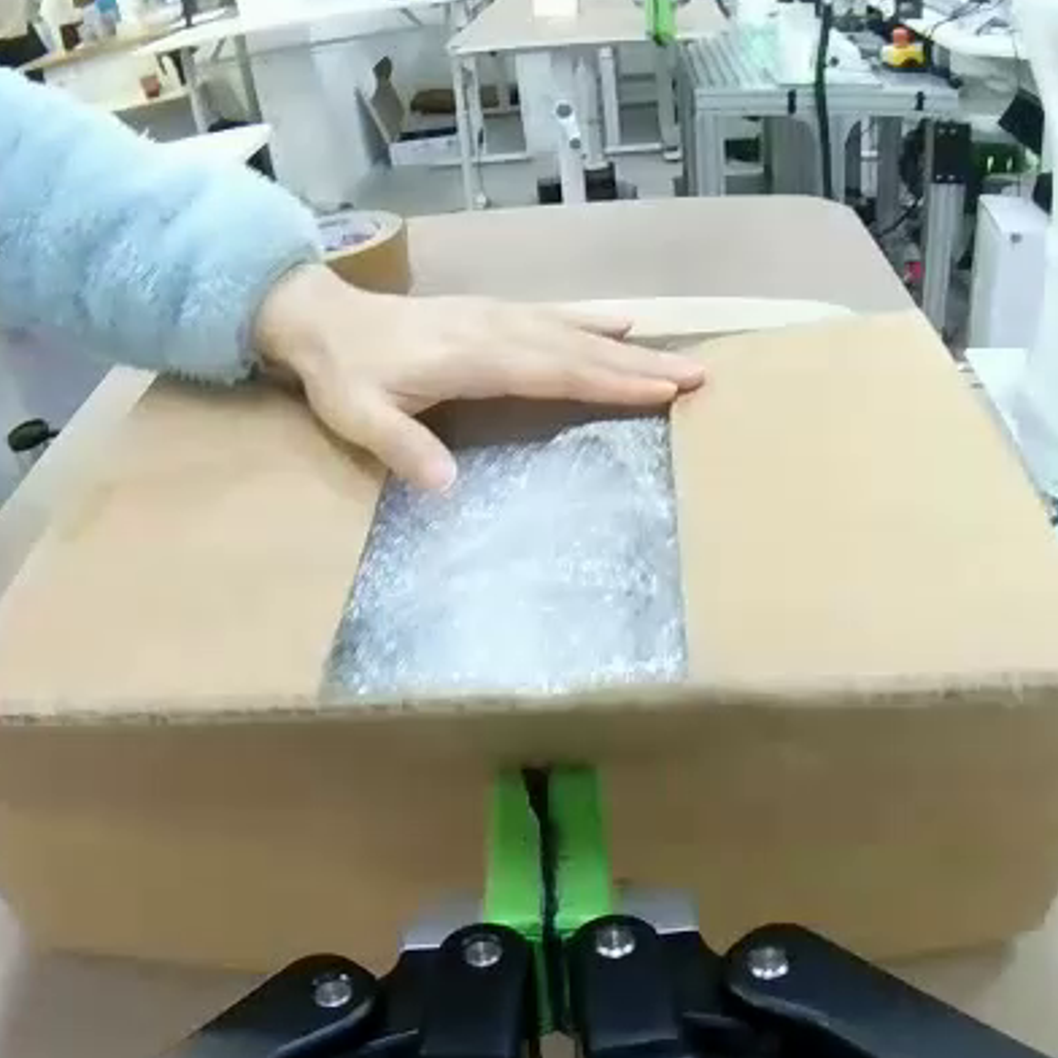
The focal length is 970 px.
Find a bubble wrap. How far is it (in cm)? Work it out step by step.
Location: (527, 581)
Endpoints: (359, 572), (674, 549)
Size in pixels = √((674 - 359)² + (572 - 549)²) = 316 px
True size ≈ 10.2 cm
Distance from the camera = focal length · true size / size in pixels = 970 · 10.2 / 316 = 31.3 cm
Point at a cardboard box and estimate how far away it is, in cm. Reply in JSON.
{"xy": [851, 622], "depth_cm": 26.0}
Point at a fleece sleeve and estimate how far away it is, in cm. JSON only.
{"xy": [6, 192], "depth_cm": 36.3}
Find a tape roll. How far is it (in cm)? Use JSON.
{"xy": [365, 244], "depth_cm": 68.7}
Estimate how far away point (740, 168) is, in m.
2.184
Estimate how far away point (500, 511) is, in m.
0.336
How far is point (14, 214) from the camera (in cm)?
36.6
